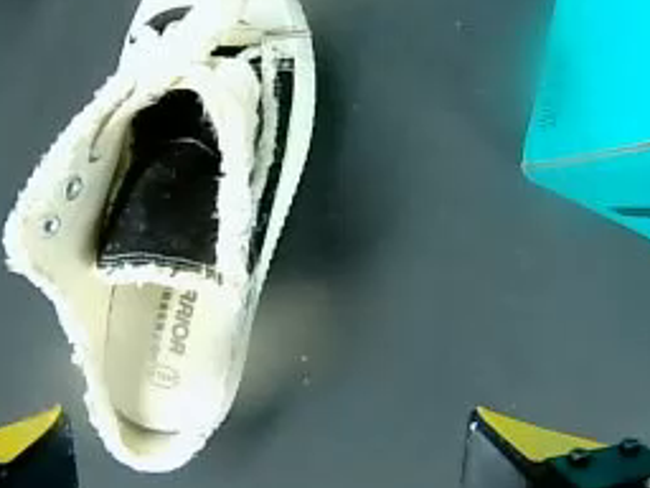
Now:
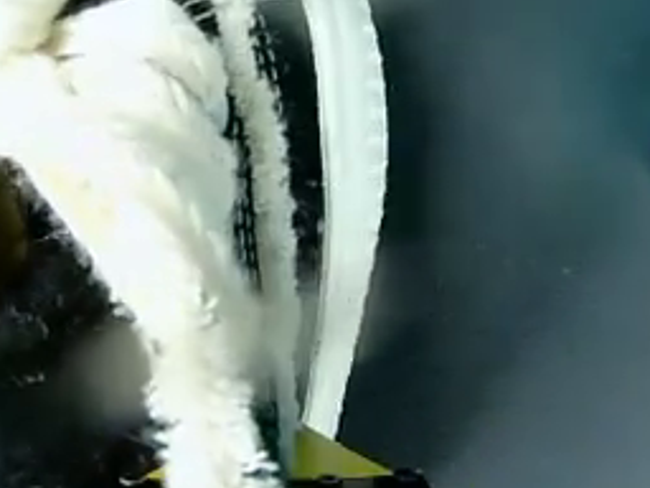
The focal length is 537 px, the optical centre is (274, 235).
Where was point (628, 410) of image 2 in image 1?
[504, 323]
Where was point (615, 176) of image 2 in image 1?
[479, 163]
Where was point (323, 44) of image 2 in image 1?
[298, 74]
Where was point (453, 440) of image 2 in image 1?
[377, 323]
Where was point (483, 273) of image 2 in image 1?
[392, 213]
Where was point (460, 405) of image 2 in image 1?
[381, 297]
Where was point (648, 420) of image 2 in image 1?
[523, 335]
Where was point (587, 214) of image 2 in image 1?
[460, 184]
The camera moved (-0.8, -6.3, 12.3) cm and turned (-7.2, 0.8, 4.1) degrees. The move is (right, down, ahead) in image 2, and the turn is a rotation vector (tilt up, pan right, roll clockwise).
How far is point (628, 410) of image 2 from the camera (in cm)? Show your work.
In image 1: (504, 323)
Lens distortion: too large to triangulate
Depth by eye ≈ 16.7 cm
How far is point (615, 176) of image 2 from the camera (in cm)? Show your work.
In image 1: (479, 163)
Lens distortion: too large to triangulate
Depth by eye ≈ 15.1 cm
